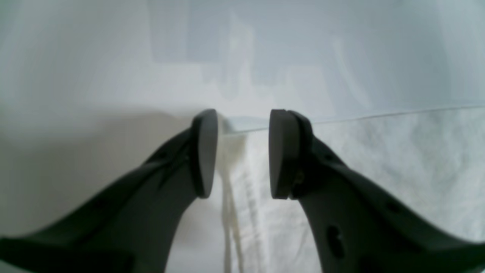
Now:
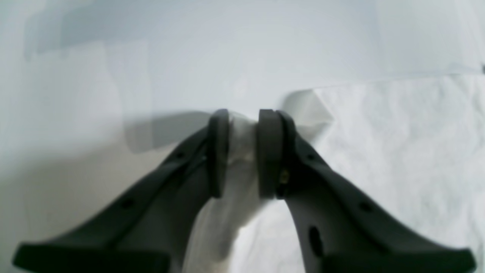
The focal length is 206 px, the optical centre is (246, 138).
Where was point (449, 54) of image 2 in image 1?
out of view
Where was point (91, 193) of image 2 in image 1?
hidden
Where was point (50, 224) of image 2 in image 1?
hidden
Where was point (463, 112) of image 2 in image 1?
out of view
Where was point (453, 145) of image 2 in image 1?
out of view
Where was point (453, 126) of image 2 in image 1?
out of view
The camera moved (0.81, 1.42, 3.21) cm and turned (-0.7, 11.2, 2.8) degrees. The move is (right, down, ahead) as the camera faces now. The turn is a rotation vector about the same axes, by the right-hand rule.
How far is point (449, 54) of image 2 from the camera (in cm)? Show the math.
Same point in image 1: out of view, so can't triangulate
Estimated depth ≈ 15.9 cm
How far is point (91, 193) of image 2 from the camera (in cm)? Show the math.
Same point in image 1: hidden, so can't triangulate
Estimated depth ≈ 11.1 cm
